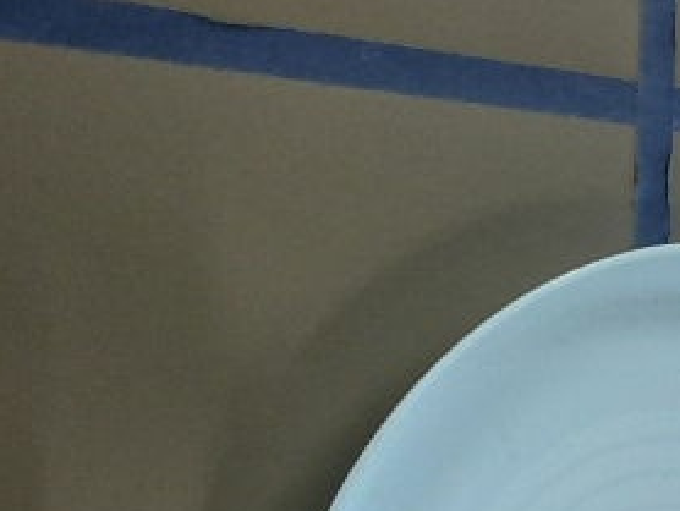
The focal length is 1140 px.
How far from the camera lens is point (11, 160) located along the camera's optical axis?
0.661 ft

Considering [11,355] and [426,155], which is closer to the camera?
[11,355]

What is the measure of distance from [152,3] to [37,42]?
21mm

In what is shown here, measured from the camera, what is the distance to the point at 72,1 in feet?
0.673

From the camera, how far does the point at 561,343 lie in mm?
229

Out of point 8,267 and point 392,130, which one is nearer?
point 8,267

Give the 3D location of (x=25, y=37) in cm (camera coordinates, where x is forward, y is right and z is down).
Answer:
(20.3, -5.4, -3.8)

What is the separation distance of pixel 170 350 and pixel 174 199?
0.090 feet

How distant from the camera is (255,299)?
0.215 m

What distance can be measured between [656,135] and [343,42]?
0.075 meters

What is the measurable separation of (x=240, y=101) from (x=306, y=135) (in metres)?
0.014

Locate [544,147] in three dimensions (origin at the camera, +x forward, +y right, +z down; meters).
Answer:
(0.237, 0.043, -0.023)

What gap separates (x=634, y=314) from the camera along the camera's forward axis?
23.4 centimetres

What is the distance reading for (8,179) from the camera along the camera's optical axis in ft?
0.661

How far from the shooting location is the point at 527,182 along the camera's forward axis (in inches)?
9.27

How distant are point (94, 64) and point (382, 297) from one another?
2.72 inches

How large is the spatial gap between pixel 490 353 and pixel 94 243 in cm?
7.5

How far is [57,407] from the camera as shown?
0.667 feet

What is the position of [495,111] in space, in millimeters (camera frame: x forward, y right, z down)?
(234, 32, -30)

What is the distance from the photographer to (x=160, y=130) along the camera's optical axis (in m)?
0.210
